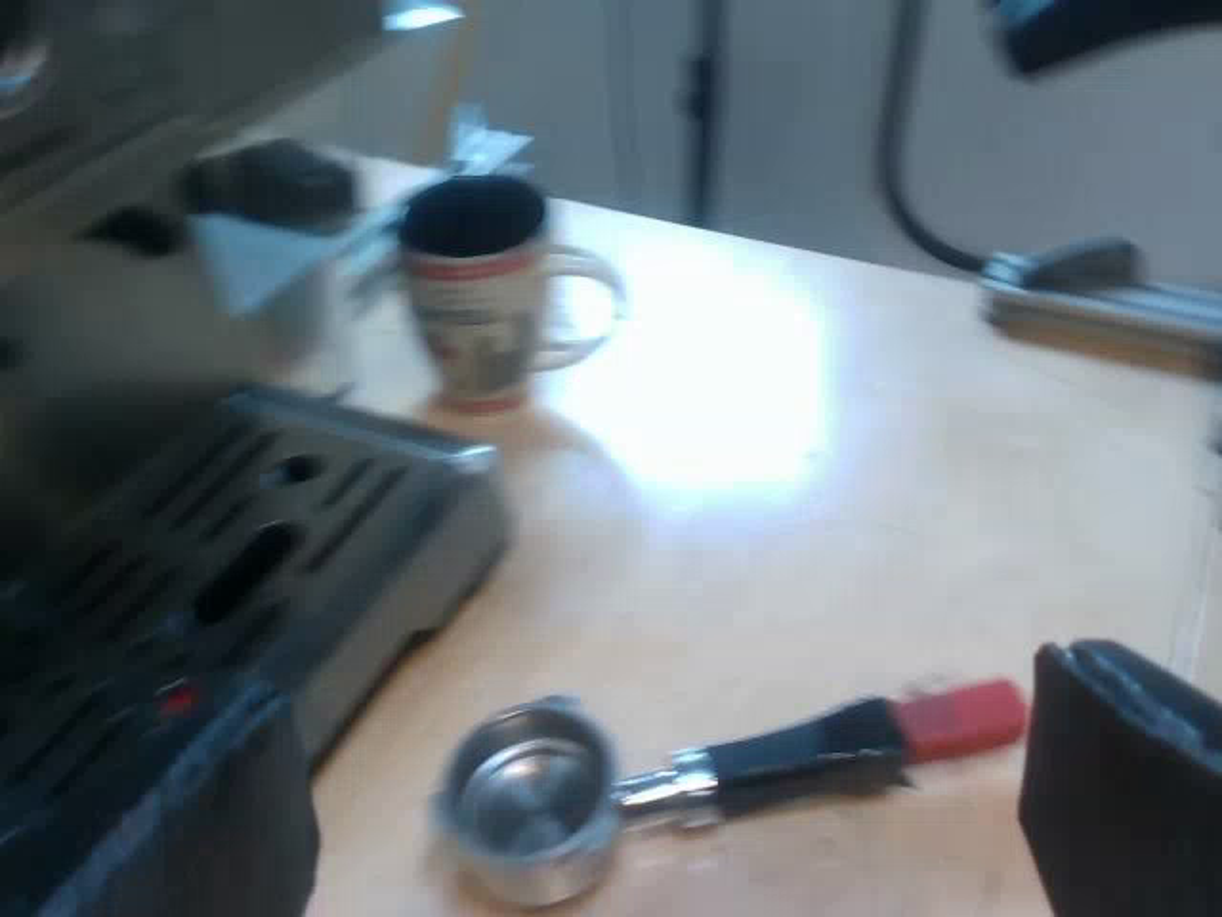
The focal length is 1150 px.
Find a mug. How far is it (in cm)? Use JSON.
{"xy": [482, 258], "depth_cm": 52.4}
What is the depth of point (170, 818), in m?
0.095
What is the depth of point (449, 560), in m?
0.477
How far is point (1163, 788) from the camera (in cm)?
8.8
